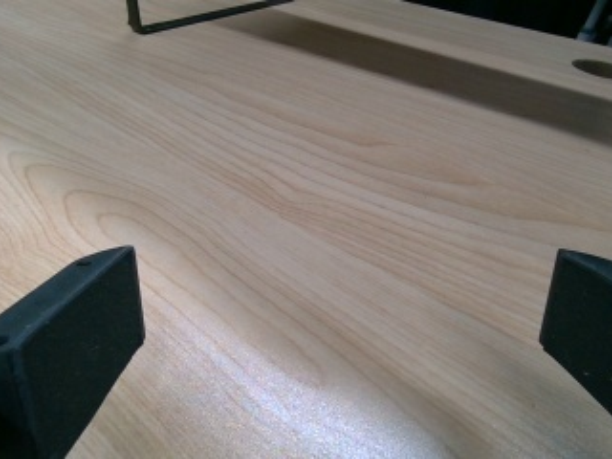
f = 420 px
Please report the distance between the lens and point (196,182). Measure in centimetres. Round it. approx. 27 centimetres
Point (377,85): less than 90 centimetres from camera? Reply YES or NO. YES
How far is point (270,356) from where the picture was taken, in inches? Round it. approx. 7 inches
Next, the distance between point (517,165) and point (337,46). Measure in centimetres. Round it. approx. 28 centimetres
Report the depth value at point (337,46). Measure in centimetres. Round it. approx. 51 centimetres
